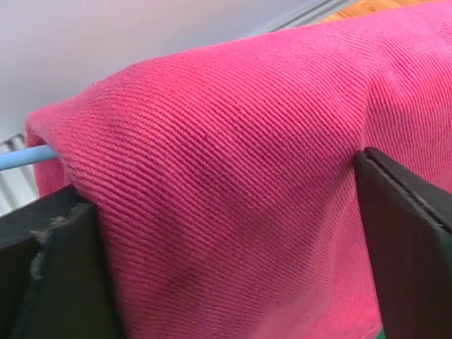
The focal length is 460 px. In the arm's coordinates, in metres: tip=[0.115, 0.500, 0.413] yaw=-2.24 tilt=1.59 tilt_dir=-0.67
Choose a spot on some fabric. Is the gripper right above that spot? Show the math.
Fabric: pixel (321, 119)
Where the gripper would land: (256, 158)
Error right in the image ~ 0.017 m
Error up in the image ~ -0.004 m
Image right, in the arm's axes = (cos(yaw), sin(yaw)) = (cos(-2.24), sin(-2.24)) = (-0.620, -0.784)
Image up, in the arm's axes = (-sin(yaw), cos(yaw)) = (0.784, -0.620)
Move = error right * image right + error up * image up = 0.017 * (-0.620, -0.784) + (-0.004) * (0.784, -0.620) = (-0.014, -0.011) m
Target = tip + move = (0.115, 0.500) + (-0.014, -0.011) = (0.101, 0.489) m
Length of the move = sqrt((-0.014)**2 + (-0.011)**2) = 0.018 m
Lined up (within 0.02 m)? 0.018 < 0.02, so yes
